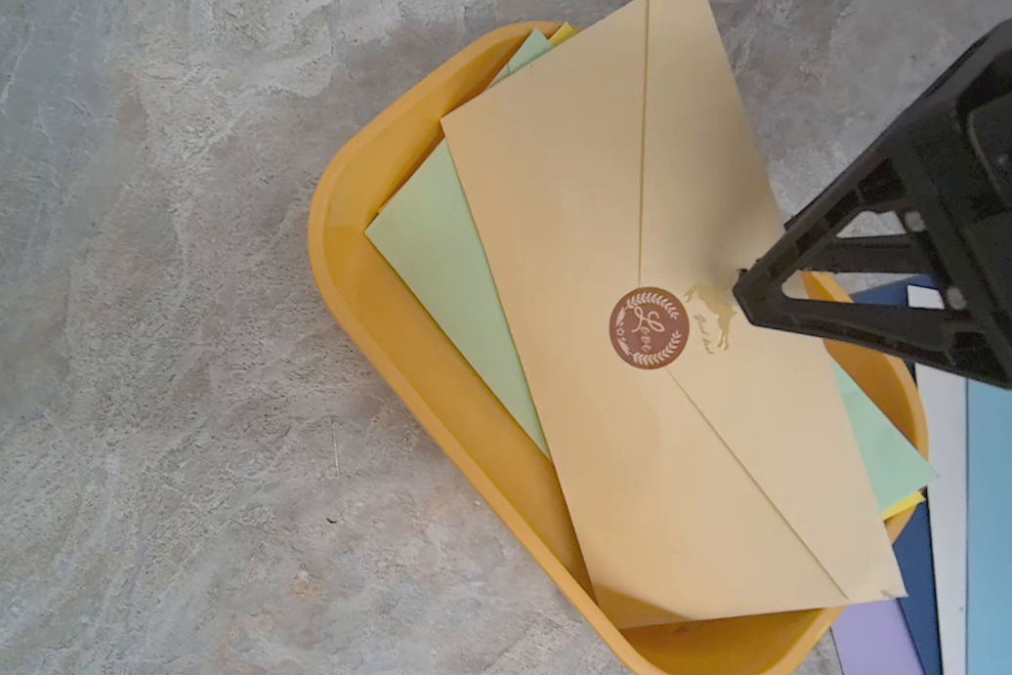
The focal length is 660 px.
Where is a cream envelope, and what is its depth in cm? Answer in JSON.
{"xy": [606, 158], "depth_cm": 26.0}
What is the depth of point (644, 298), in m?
0.260
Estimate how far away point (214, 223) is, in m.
0.302
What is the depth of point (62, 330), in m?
0.285
